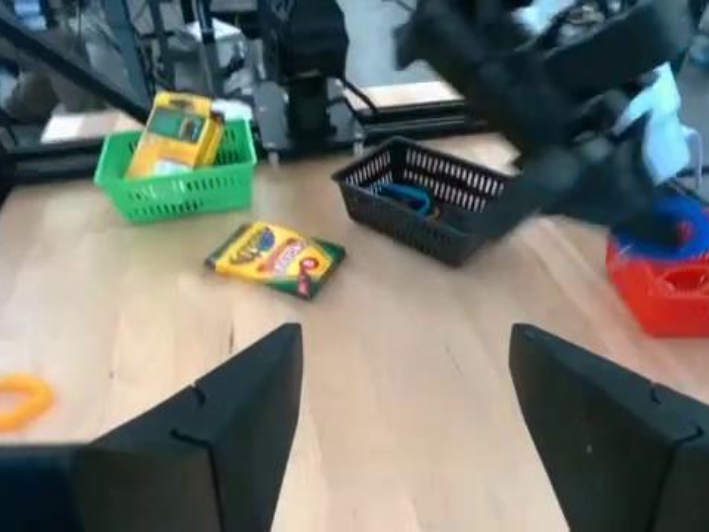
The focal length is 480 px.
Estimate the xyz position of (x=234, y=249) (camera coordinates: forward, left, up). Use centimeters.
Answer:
(45.4, 11.3, 1.6)

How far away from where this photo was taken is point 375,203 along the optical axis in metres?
0.448

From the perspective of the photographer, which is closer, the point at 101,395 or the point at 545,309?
the point at 101,395

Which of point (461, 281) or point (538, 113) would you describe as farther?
point (461, 281)

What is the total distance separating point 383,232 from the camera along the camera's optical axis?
479 mm

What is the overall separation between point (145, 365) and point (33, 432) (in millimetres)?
79

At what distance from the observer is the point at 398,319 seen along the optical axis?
39.8cm

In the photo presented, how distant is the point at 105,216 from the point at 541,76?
0.445m

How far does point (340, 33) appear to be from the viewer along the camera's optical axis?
0.511m

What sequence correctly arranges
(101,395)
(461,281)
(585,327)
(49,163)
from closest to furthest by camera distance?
(101,395), (585,327), (461,281), (49,163)

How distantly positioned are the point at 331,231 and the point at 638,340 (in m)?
0.291

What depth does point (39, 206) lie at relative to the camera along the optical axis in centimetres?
52.6

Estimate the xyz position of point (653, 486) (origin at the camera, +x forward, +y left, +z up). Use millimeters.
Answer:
(61, -39, -29)

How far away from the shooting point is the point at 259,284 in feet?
1.411

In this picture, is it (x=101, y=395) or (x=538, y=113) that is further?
(x=101, y=395)

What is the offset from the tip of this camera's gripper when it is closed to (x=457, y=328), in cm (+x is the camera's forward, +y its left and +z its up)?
(28.0, -7.0, -3.3)

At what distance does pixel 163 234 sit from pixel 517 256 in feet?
1.154

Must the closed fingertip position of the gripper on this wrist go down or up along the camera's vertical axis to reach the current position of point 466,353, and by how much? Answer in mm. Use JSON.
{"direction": "down", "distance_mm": 50}

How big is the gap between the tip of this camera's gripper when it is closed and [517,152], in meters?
0.221

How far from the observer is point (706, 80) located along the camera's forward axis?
306.7 centimetres

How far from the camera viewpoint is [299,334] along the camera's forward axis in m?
0.099

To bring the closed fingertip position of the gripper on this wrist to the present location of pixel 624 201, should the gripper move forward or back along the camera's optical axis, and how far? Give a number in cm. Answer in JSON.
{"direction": "forward", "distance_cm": 16.2}

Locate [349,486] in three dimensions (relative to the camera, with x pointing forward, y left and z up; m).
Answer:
(0.295, 0.003, -0.136)

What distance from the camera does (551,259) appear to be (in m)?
0.453

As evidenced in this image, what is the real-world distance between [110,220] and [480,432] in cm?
41.9

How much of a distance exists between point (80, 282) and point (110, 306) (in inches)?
1.89

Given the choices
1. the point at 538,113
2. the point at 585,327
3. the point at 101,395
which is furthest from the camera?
the point at 585,327
